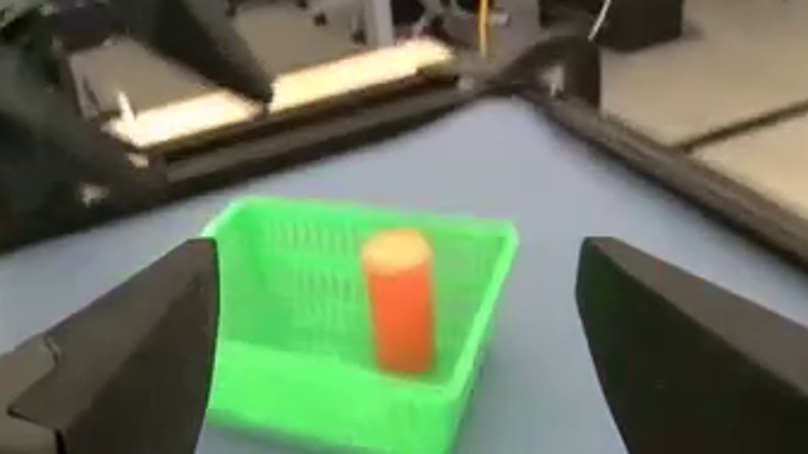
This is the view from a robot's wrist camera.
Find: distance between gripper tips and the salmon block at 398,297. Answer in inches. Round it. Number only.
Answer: 9
